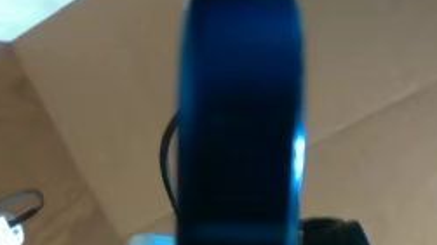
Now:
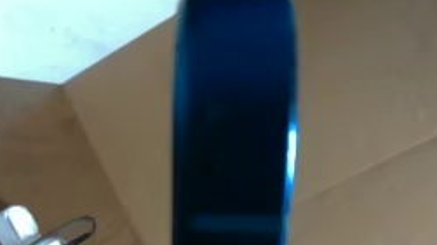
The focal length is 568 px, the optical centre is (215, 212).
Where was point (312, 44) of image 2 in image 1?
out of view
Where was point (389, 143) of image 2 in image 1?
[360, 102]
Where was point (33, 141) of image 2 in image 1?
out of view
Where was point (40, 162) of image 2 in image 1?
out of view
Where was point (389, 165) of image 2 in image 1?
[360, 126]
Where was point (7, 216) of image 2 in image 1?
out of view
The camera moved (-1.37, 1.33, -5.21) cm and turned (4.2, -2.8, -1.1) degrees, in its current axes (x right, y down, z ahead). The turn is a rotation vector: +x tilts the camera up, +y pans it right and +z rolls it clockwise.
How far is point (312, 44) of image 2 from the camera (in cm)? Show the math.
Match in image 1: out of view, so can't triangulate
Depth by eye ≈ 99.2 cm
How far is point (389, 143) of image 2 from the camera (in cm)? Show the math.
Match in image 1: (360, 102)
Lens distortion: small
Corrected for the turn = (360, 102) rotated by (-4.2, 2.8, 1.1) degrees = (390, 147)
Parallax in y = 147 - 143 = 4 px, too small to triangulate
Depth by eye ≈ 99.9 cm
